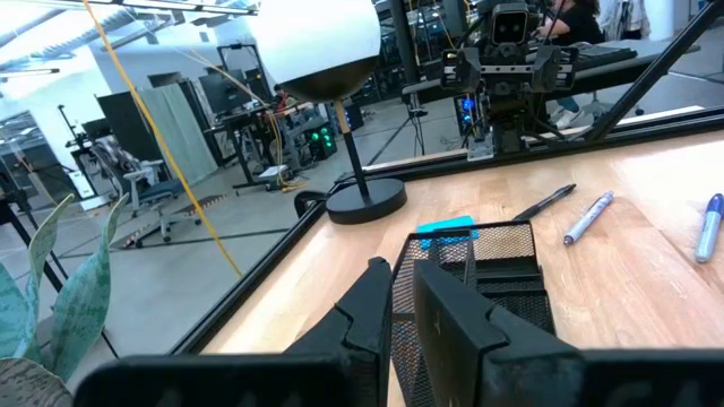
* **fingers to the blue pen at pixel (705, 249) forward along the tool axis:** 20.8cm
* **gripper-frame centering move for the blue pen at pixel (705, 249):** right by 30.6cm, down by 9.7cm
